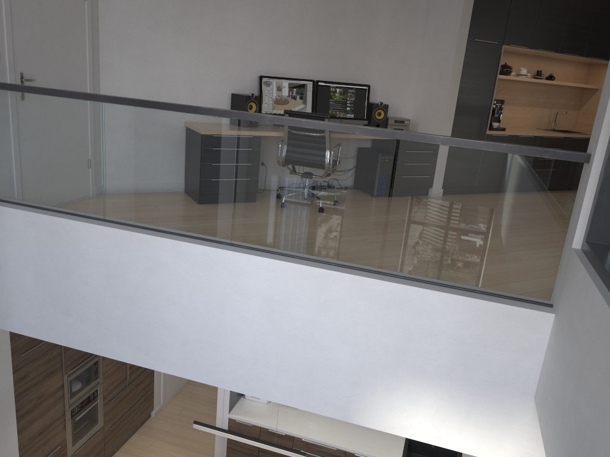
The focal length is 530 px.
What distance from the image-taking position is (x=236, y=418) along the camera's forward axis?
6087mm

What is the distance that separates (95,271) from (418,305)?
7.63ft

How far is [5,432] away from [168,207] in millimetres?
2740

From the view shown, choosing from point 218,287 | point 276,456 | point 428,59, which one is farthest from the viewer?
point 428,59

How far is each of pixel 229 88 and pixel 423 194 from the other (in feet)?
10.5

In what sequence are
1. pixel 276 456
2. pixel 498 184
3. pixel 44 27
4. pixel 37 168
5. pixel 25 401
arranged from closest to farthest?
pixel 498 184 < pixel 37 168 < pixel 44 27 < pixel 25 401 < pixel 276 456

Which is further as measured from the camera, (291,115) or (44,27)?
(291,115)

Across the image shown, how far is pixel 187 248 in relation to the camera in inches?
141

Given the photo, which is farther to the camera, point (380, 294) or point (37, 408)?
point (37, 408)

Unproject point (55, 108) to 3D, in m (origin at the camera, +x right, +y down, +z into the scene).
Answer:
(-1.76, -0.85, 3.73)

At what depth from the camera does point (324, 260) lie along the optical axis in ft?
11.2

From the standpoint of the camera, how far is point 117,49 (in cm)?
503

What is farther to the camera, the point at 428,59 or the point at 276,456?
the point at 428,59

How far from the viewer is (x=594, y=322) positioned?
224 centimetres

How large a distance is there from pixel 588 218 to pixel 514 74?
5208 mm

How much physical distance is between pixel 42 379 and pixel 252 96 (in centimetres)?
344

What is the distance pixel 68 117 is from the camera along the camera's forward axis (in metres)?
3.72

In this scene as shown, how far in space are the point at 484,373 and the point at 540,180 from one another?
1.20 m

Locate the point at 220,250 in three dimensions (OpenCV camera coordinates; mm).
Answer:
(-560, 144, 3510)

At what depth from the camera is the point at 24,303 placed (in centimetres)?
415

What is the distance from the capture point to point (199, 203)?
358cm

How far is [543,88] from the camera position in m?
7.89

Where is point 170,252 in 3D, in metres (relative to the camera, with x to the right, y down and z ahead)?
(-0.92, 0.16, 3.63)
